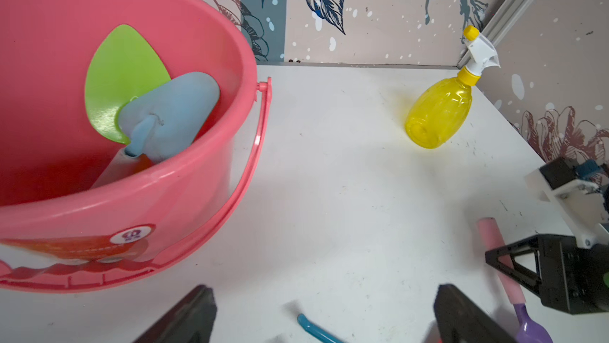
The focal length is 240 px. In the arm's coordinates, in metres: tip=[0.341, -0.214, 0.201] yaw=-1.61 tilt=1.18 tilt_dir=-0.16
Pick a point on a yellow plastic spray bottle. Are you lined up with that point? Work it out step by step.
Yellow plastic spray bottle: at (439, 112)
Going straight down, the gripper lands at: (273, 339)
Error right in the image ≈ 0.229 m
Error up in the image ≈ 0.291 m
Image right, in the arm's axes = (cos(yaw), sin(yaw)) = (cos(-1.61), sin(-1.61)) = (-0.039, -0.999)
Image up, in the arm's axes = (-sin(yaw), cos(yaw)) = (0.999, -0.039)
Move = error right · image right + error up · image up = 0.229 · (-0.039, -0.999) + 0.291 · (0.999, -0.039) = (0.282, -0.240) m
Goal = tip + move = (0.341, -0.214) + (0.282, -0.240) = (0.623, -0.454) m
Length of the move = √(0.282² + (-0.240)²) = 0.370 m
Lined up (within 0.02 m)? 0.370 ≥ 0.02, so no
